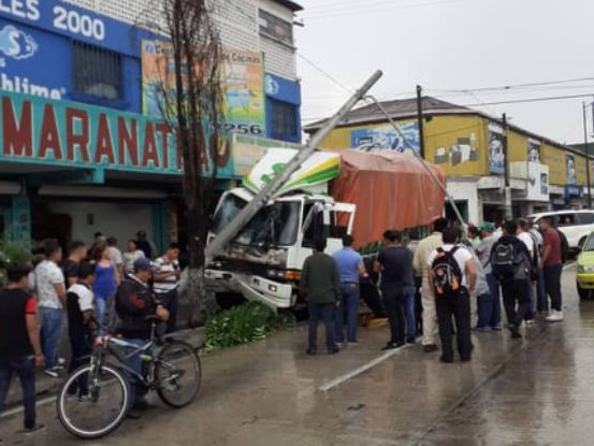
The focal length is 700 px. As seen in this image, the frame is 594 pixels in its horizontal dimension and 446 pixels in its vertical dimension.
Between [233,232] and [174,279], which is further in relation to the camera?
[233,232]

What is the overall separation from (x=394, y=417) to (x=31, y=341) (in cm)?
331

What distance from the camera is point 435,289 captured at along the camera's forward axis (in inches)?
343

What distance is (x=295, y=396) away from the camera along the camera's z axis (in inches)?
291

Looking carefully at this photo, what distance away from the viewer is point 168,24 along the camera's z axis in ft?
39.5

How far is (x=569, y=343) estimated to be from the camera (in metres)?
9.53

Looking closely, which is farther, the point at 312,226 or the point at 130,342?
the point at 312,226

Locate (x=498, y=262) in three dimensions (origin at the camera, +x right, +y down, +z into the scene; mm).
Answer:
(3032, 597, 10487)

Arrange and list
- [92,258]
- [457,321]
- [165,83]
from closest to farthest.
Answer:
1. [457,321]
2. [92,258]
3. [165,83]

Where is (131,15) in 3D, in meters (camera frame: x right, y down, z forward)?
(-3.95, -4.95, 16.78)

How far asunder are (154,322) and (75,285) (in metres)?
1.21

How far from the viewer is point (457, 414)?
6.34 metres

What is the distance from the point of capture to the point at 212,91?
12332 millimetres

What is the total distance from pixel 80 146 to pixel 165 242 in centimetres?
652

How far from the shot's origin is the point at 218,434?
6.13 metres

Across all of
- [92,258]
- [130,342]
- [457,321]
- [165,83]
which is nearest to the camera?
[130,342]

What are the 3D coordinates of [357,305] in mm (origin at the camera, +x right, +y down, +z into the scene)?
(904, 1243, 10521)

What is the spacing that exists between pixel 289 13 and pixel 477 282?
1540cm

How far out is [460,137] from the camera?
37.6 metres

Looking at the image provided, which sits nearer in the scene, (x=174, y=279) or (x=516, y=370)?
(x=516, y=370)

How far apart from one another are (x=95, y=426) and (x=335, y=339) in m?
4.86

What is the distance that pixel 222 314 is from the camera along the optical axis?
1139cm

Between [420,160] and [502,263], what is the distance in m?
7.36
